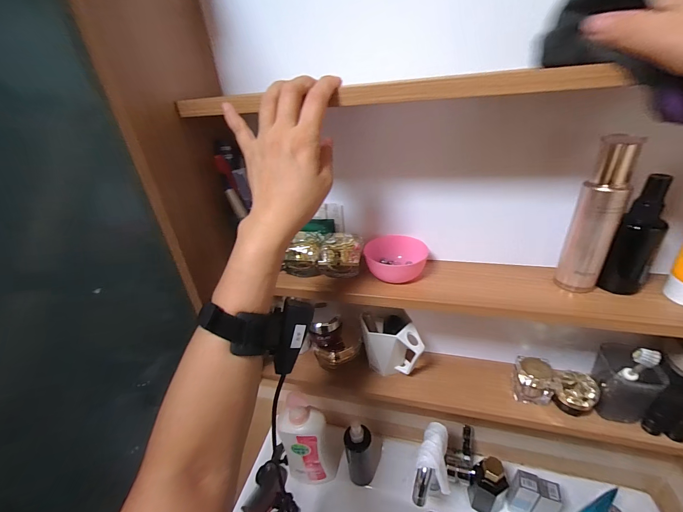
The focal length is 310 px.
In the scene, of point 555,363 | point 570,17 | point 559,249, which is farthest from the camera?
point 555,363

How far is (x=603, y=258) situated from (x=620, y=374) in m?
0.164

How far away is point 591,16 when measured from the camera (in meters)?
0.231

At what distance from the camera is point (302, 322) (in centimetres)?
30.7

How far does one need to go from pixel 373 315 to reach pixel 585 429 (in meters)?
0.342

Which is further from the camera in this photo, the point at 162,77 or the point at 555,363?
the point at 555,363

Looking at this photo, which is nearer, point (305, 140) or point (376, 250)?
point (305, 140)

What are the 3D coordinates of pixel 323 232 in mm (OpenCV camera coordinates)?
(-29, -36, 472)

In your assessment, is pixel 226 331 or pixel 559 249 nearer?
pixel 226 331

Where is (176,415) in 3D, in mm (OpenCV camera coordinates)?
(-133, 128, 246)

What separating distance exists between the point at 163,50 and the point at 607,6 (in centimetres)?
40.4

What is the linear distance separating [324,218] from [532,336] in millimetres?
385

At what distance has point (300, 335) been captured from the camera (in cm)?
30.8

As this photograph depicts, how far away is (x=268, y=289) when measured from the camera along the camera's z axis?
0.894ft

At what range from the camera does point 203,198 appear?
15.85 inches

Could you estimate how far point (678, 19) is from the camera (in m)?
0.194

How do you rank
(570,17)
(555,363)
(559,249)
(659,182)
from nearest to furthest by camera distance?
(570,17)
(659,182)
(559,249)
(555,363)

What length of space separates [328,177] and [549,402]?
470mm

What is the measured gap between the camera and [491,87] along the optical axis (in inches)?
10.26

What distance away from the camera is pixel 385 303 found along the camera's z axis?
447 millimetres

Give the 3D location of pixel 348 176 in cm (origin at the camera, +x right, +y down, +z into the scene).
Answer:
(1.0, -11.4, 44.0)

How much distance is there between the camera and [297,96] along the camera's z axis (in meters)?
0.279

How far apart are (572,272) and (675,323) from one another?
117mm
